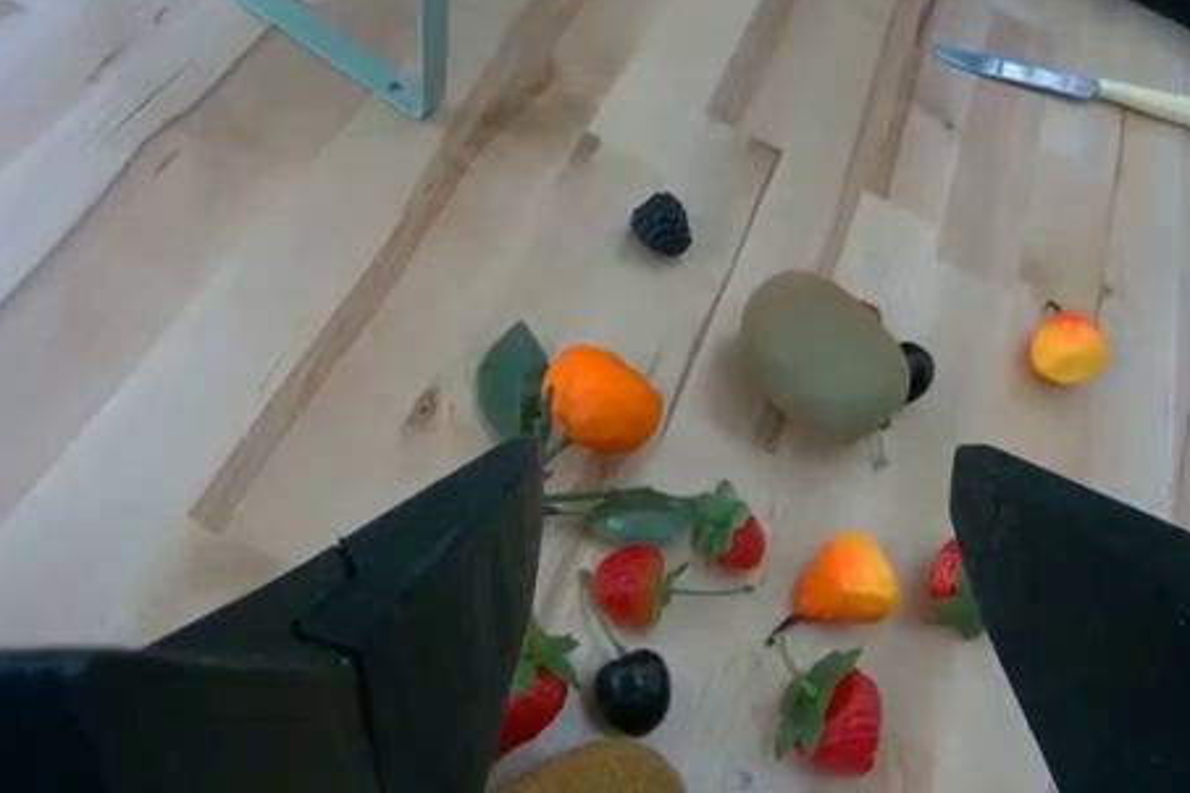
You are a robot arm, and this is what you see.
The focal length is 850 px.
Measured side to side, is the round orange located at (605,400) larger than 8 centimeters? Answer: no
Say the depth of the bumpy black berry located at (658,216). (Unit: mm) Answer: Relative to the camera, the bumpy black berry located at (658,216) sits at a depth of 356 millimeters.
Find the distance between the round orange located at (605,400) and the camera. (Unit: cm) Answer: The round orange located at (605,400) has a depth from the camera of 28.6 centimeters.
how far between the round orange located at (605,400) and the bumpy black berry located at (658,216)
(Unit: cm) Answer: The straight-line distance between the round orange located at (605,400) and the bumpy black berry located at (658,216) is 10.1 centimeters.
